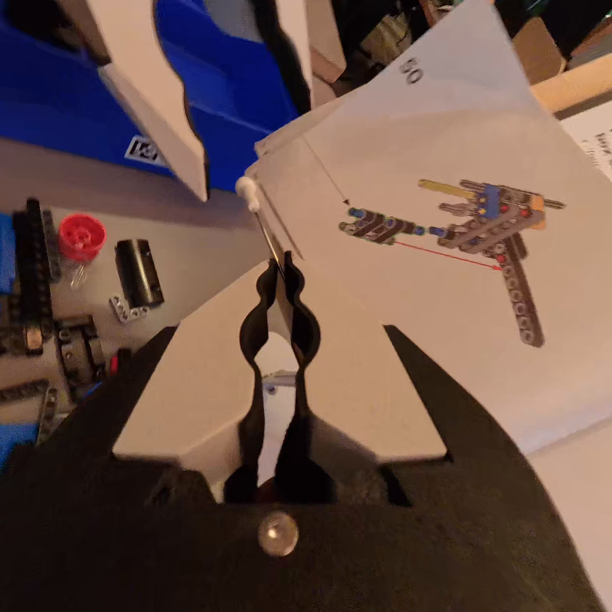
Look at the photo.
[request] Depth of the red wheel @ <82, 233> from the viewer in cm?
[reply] Around 24.3 centimetres
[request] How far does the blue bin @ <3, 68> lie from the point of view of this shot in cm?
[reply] Around 18.3 centimetres
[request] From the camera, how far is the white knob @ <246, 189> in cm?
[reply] Around 15.2 centimetres
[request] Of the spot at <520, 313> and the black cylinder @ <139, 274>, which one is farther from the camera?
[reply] The black cylinder @ <139, 274>
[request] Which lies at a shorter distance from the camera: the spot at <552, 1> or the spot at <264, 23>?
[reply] The spot at <264, 23>
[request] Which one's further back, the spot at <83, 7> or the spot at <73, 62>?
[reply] The spot at <73, 62>
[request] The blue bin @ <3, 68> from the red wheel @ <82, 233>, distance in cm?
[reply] Around 10.4 centimetres
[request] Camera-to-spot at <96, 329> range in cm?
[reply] Around 24.3 centimetres
